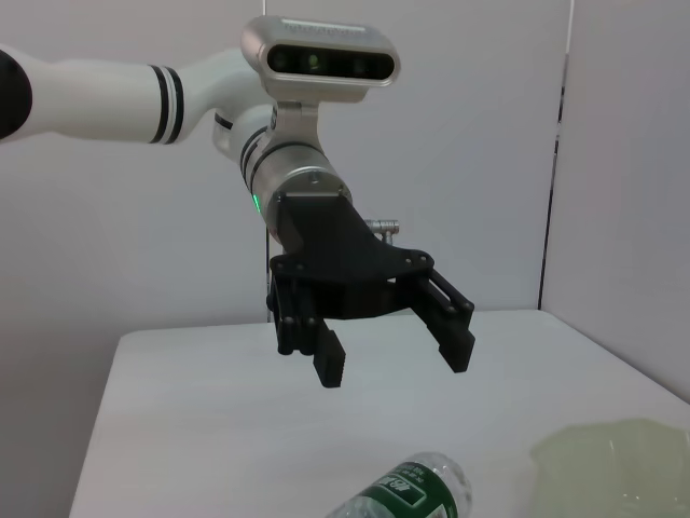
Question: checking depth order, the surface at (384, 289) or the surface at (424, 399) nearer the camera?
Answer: The surface at (384, 289)

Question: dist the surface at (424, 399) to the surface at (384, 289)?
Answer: Around 0.357m

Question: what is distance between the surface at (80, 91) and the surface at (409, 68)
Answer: Around 0.490m

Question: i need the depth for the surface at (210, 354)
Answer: Around 0.773m

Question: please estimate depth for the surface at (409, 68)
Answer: Around 0.840m

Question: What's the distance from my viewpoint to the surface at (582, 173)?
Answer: Around 0.859m

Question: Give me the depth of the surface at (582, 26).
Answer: Around 0.844m

